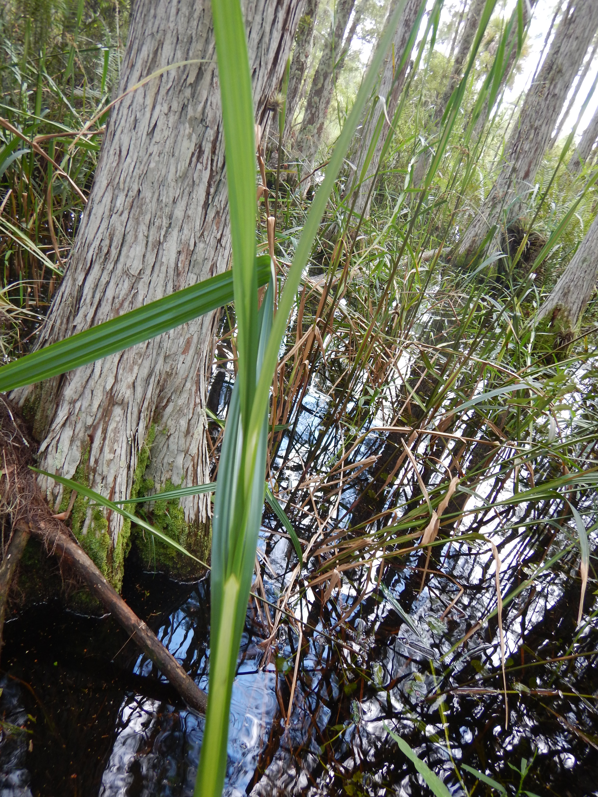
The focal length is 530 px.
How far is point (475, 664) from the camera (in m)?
1.360
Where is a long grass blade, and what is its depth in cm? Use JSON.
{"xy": [117, 509], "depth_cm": 82.2}
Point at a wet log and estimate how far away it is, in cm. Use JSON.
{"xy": [119, 611], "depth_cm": 103.5}
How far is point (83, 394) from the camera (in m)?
1.100
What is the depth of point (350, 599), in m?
1.441
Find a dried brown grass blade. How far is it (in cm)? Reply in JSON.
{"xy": [500, 626], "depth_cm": 105.1}
